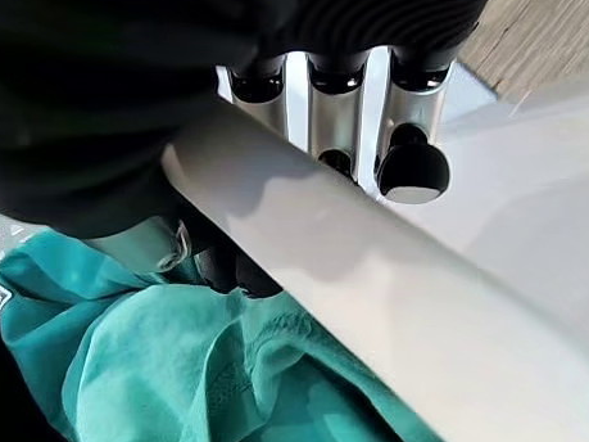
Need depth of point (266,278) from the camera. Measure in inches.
~4 inches
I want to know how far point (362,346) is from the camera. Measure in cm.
~6 centimeters
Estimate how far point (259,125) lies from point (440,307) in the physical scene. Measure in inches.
~2 inches
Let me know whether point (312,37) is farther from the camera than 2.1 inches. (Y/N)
Y
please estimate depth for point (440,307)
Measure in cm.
~6 centimeters
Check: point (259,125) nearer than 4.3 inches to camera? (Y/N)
Y
